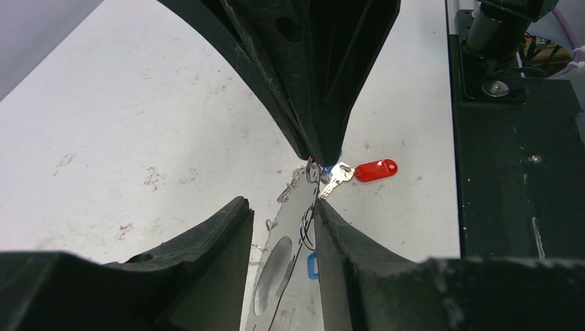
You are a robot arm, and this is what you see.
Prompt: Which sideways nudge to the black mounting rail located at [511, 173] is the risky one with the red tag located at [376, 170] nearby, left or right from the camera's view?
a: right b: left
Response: b

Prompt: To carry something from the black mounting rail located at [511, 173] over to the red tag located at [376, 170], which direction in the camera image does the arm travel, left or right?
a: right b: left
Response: b

